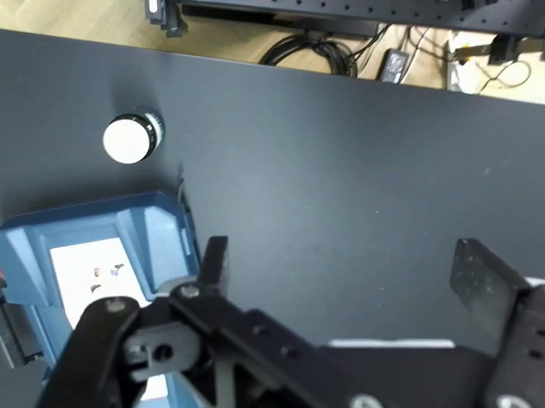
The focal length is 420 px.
### The spot at pixel column 350, row 219 — depth?
Options: 15 centimetres | 153 centimetres | 70 centimetres | 33 centimetres
70 centimetres

### Along the viewing direction, how far away is the white sticker at column 93, row 277?
Options: 27 centimetres | 13 centimetres | 6 centimetres | 60 centimetres
60 centimetres

### Give an estimate of the distance between the dark table at column 309, row 187 and the white sticker at column 93, row 277.
Options: 35 centimetres | 72 centimetres
35 centimetres

### If I'm looking through this camera, how far away is the dark table at column 309, row 187?
Options: 68 centimetres | 122 centimetres
68 centimetres

### Distance from the tool box at column 158, row 243 to the spot at pixel column 350, row 219?
Options: 32 centimetres | 15 centimetres | 68 centimetres
32 centimetres

### I need to know which is nearer the camera, the tool box at column 158, row 243 or the spot at pixel column 478, row 130.
Options: the tool box at column 158, row 243 | the spot at pixel column 478, row 130
the tool box at column 158, row 243

### Could you estimate how far the spot at pixel column 175, row 236 is from the camera?
Options: 38 centimetres | 59 centimetres
59 centimetres

### More than 120 centimetres between the camera and the spot at pixel column 70, row 220?
Options: No | Yes
No

